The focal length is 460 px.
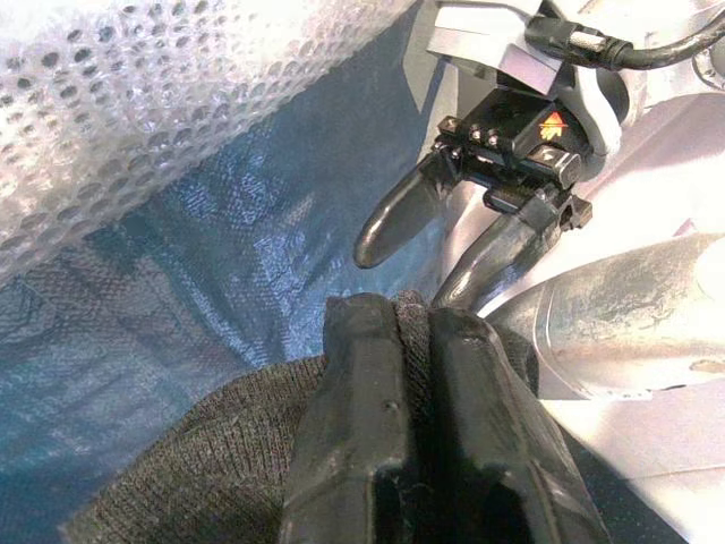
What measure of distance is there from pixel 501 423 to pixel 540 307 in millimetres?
327

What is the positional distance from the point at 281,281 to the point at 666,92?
0.24 meters

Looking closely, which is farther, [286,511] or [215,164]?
[215,164]

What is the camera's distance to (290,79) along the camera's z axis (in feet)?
0.69

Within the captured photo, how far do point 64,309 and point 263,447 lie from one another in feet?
0.50

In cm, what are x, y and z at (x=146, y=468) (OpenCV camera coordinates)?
(-4.1, 3.7, 8.7)

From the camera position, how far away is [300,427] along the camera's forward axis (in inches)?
2.77

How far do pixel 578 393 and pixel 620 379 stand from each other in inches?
2.26

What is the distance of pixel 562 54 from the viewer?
15.1 centimetres

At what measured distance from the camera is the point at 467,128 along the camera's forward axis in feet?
0.71

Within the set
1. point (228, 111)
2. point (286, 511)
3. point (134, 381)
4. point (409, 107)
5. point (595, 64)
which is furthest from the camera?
point (409, 107)

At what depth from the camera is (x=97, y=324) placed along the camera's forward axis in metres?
0.21

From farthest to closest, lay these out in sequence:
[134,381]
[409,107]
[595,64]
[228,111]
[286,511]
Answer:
[409,107] > [134,381] > [228,111] > [595,64] > [286,511]

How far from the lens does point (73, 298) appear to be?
0.637ft

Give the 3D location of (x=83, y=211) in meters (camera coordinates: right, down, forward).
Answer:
(-0.099, -0.022, 0.164)

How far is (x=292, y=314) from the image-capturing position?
337mm

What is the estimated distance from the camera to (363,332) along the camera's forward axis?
0.257 feet

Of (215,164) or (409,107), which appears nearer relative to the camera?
(215,164)

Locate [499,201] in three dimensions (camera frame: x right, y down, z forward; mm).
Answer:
(61, -33, 210)

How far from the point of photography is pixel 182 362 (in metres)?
0.27

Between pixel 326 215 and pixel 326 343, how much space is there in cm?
23.8

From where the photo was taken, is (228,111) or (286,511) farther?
(228,111)
